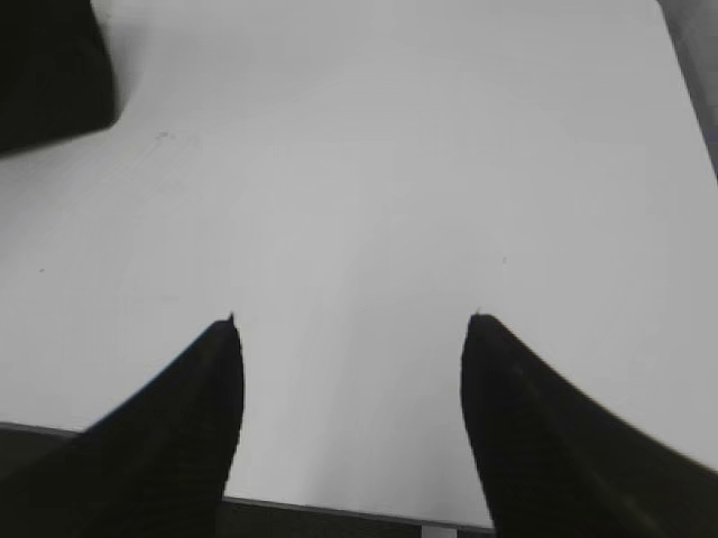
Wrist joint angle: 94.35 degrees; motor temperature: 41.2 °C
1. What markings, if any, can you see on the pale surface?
It is mostly plain, with a few small dark specks and faint scuff marks.
2. Which object lies further away from the lens, the point at (x=435, y=104) or the point at (x=393, y=359)?
Comparing the point at (x=393, y=359) and the point at (x=435, y=104), the more distant object is the point at (x=435, y=104).
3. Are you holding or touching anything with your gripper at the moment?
No, the gripper's fingers are apart with nothing between them.
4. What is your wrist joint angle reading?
94.35 degrees
5. Find the distance between the point @ (x=51, y=74) and the camera.
The point @ (x=51, y=74) appears at a camera distance of 418 millimetres.
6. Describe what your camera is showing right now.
I see a mostly bare, pale tabletop from above, with two dark gripper fingers at the bottom and a black object at the top-left corner.
7. Can you tell me which is farther away, the point at (x=563, y=133) or the point at (x=85, y=272)?
In terms of distance to the camera, between the point at (x=563, y=133) and the point at (x=85, y=272) the larger belongs to the point at (x=563, y=133).
